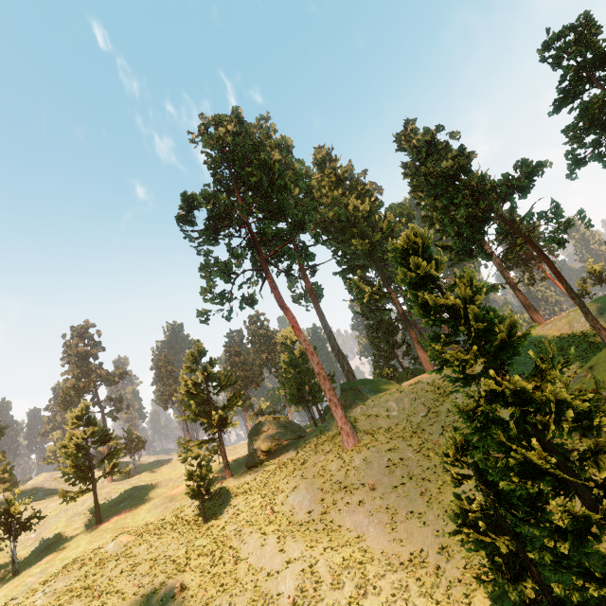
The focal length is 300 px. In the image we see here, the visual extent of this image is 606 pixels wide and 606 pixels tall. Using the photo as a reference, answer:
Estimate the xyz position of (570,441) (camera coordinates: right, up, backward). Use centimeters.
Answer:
(1648, -855, -1867)

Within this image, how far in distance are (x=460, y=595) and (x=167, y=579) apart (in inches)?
748

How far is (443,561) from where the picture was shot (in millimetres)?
17000

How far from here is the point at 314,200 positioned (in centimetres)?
5647

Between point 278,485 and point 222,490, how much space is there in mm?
7887

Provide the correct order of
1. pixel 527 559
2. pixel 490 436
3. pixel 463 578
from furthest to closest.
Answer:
pixel 463 578 → pixel 527 559 → pixel 490 436

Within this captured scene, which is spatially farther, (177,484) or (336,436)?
(177,484)

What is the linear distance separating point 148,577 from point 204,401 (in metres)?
17.4

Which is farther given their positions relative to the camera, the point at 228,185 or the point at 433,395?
the point at 228,185

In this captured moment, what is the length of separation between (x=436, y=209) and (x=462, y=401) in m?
31.6

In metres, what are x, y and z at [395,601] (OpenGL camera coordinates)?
(4.86, -15.74, -15.96)

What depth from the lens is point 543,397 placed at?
31.0 ft

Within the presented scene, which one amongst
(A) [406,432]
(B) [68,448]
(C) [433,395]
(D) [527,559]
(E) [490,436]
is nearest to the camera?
(E) [490,436]

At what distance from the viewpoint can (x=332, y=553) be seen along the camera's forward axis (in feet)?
64.0

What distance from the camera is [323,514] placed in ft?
75.6

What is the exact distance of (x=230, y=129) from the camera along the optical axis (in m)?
42.2

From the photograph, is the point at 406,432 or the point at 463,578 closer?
the point at 463,578

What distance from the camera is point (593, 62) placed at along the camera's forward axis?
23859mm

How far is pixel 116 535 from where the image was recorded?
29109mm

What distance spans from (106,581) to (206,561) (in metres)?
7.94

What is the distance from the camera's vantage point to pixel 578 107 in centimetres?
2533

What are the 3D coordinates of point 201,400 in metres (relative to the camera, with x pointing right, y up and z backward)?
(-13.13, -12.52, -39.09)

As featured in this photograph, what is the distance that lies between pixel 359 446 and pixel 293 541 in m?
10.1
